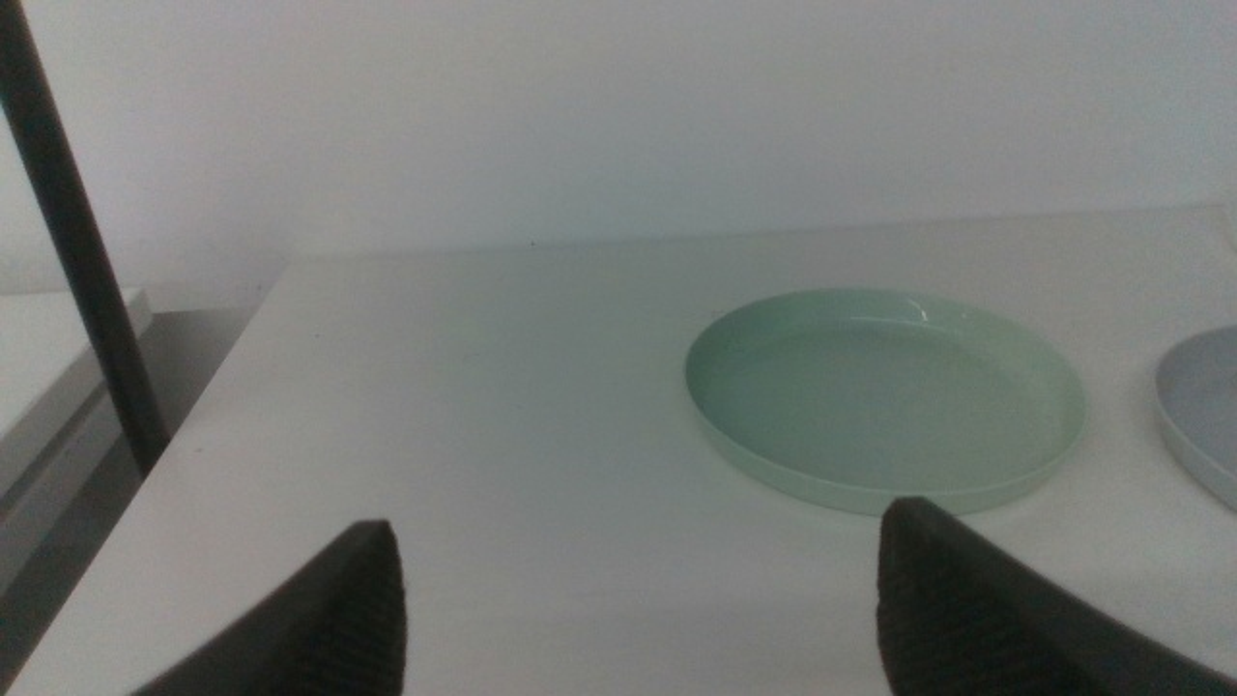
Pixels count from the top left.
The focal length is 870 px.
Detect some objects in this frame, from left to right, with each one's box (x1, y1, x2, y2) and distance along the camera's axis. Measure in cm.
black pole: [0, 0, 168, 478], 35.0 cm
green plate: [686, 288, 1086, 514], 43.6 cm

